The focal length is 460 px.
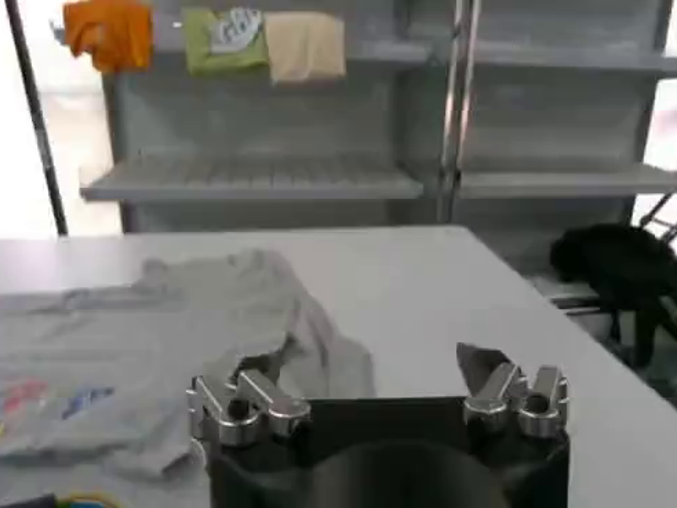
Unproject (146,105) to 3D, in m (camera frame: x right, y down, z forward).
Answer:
(-0.610, -0.473, 1.494)

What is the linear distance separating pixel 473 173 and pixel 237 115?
0.80 m

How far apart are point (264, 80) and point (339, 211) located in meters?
0.50

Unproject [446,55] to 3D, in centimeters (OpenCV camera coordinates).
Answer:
(26.5, -48.6, 111.6)

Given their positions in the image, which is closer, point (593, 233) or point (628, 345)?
point (628, 345)

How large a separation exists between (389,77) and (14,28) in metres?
1.02

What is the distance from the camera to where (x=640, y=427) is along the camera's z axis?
13.12 inches

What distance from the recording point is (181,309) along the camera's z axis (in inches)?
19.74

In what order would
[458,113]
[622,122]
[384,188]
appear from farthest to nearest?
1. [622,122]
2. [384,188]
3. [458,113]

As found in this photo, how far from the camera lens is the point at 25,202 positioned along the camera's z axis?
5.895 feet

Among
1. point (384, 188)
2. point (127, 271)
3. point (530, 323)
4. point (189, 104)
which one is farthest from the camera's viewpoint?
point (189, 104)

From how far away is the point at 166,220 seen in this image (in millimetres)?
1607

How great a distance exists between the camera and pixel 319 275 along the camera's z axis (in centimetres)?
59.2

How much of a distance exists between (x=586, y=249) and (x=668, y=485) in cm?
133.7

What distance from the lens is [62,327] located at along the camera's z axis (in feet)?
1.53

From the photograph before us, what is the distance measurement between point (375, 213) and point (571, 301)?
2.383 feet

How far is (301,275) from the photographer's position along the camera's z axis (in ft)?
1.94

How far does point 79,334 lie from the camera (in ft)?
1.49

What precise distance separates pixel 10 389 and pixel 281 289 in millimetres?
266

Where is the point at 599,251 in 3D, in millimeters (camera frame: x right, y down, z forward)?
(845, -7, 1430)

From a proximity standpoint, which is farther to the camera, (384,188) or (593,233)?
(593,233)

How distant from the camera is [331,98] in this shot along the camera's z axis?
1545 millimetres
